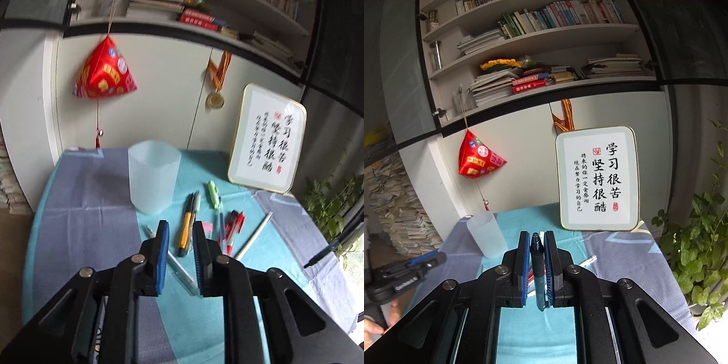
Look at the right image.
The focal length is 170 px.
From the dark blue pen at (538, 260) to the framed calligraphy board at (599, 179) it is 30.9 cm.
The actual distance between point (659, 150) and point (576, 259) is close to 64.7 cm.
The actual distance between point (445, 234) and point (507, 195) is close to 47.8 cm.
